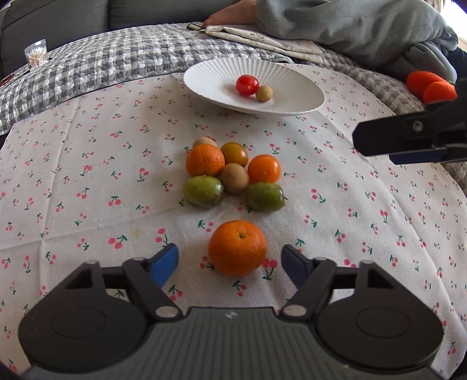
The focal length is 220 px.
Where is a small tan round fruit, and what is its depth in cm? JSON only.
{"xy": [234, 178], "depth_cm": 19.5}
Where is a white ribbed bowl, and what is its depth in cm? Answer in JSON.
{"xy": [211, 79], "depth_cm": 31.8}
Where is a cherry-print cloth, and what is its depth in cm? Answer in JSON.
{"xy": [93, 173], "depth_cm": 21.3}
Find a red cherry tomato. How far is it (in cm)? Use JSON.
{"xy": [247, 85], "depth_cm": 30.7}
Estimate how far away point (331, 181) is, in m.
0.228
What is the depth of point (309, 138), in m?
0.273
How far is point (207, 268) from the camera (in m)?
0.163
